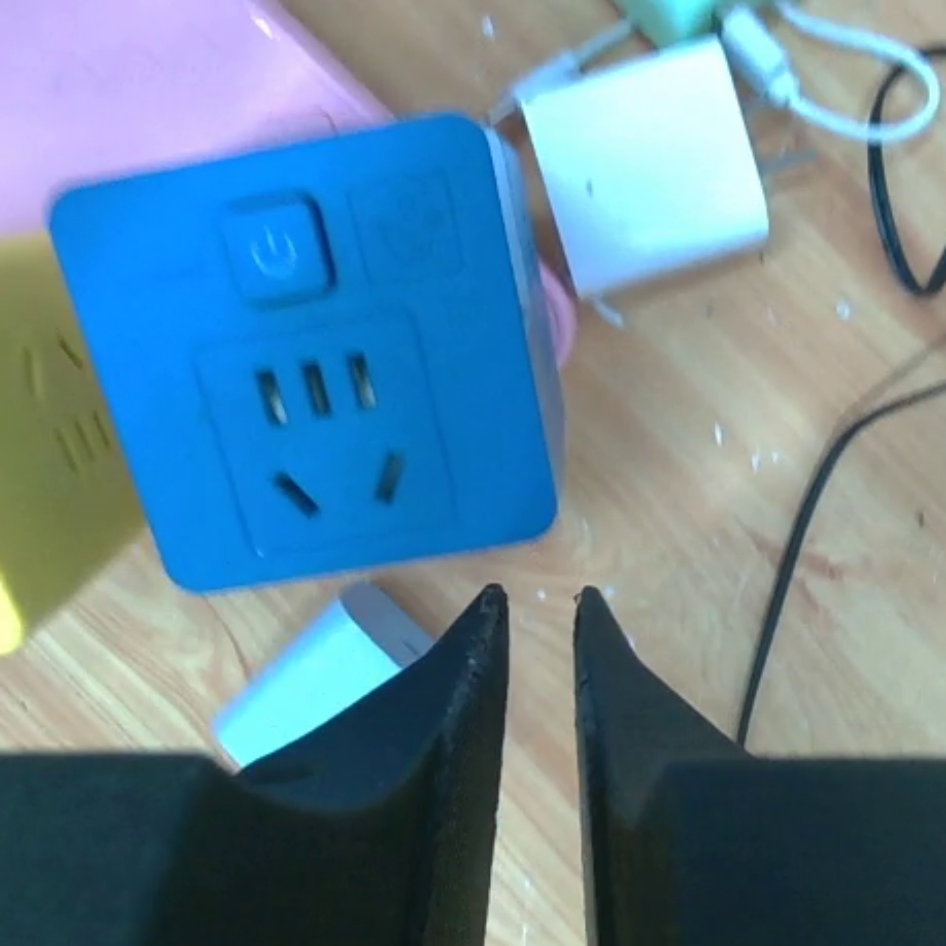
With x counting up from the image's left edge, would assigning the plug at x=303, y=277's x to the pink adapter by mistake give an x that is too small or too large?
Answer:
too large
To set a sponge in the opposite half of the image from the pink adapter, should the robot put it in the left or right half?
Answer:
right
Is the plug more or less of a hazard to an arm working on the left side of the view than to one on the right?
Answer:
more
